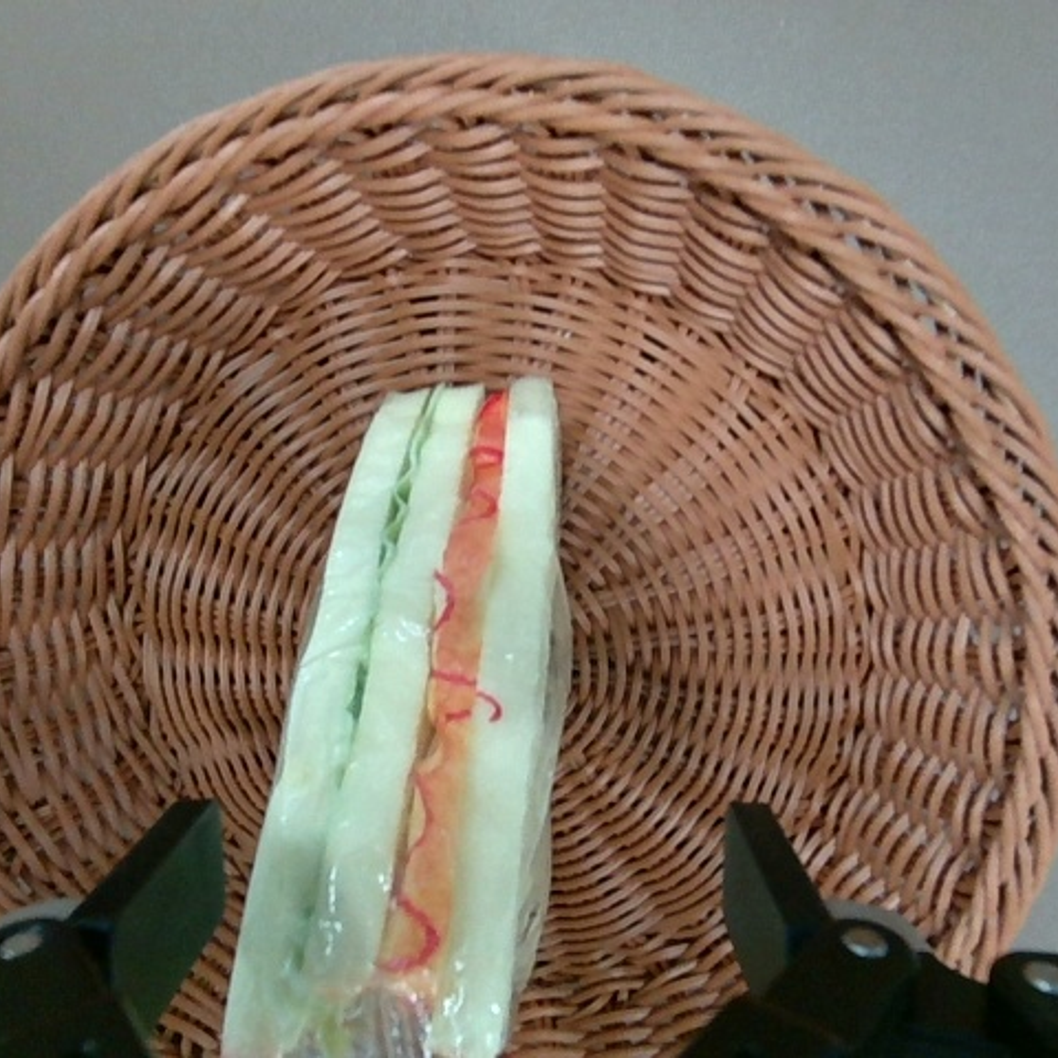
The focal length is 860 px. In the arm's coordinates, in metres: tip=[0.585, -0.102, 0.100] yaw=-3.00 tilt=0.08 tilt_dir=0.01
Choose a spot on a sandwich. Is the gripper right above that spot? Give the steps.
Sandwich: at (426, 730)
Spot straight below the gripper: (480, 814)
Error right in the image ≈ -0.011 m
Error up in the image ≈ 0.015 m
Image right, in the arm's axes = (cos(yaw), sin(yaw)) = (cos(-3.00), sin(-3.00)) = (-0.990, -0.141)
Image up, in the arm's axes = (-sin(yaw), cos(yaw)) = (0.141, -0.990)
Move = error right × image right + error up × image up = -0.011 × (-0.990, -0.141) + 0.015 × (0.141, -0.990) = (0.013, -0.013) m
New position = tip + move = (0.585, -0.102) + (0.013, -0.013) = (0.598, -0.115) m
Length of the move = √(0.013² + (-0.013)²) = 0.018 m
Lined up (within 0.02 m)? 0.018 < 0.02, so yes
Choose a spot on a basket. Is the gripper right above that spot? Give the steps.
Basket: at (825, 532)
Spot straight below the gripper: (480, 814)
Error right in the image ≈ 0.084 m
Error up in the image ≈ 0.042 m
Image right, in the arm's axes = (cos(yaw), sin(yaw)) = (cos(-3.00), sin(-3.00)) = (-0.990, -0.141)
Image up, in the arm's axes = (-sin(yaw), cos(yaw)) = (0.141, -0.990)
Move = error right × image right + error up × image up = 0.084 × (-0.990, -0.141) + 0.042 × (0.141, -0.990) = (-0.077, -0.053) m
New position = tip + move = (0.585, -0.102) + (-0.077, -0.053) = (0.508, -0.155) m
Length of the move = √((-0.077)² + (-0.053)²) = 0.093 m
Lined up (within 0.02 m)? 0.093 ≥ 0.02, so no
